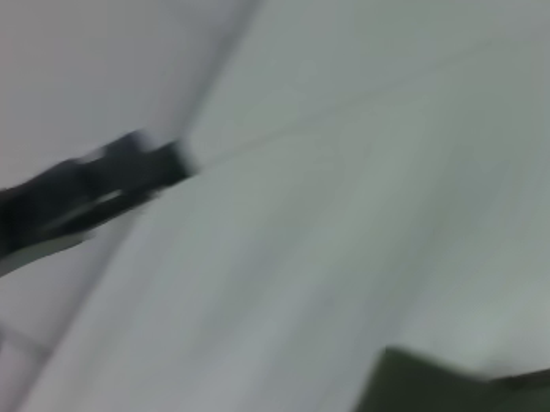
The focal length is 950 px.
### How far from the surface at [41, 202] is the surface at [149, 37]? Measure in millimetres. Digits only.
613

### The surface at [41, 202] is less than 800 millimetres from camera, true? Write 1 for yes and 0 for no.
1

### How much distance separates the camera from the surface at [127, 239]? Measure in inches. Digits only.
36.0

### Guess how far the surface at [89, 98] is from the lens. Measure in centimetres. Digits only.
94.7

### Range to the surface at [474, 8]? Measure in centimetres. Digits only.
60.1

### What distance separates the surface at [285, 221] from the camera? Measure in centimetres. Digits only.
63.8

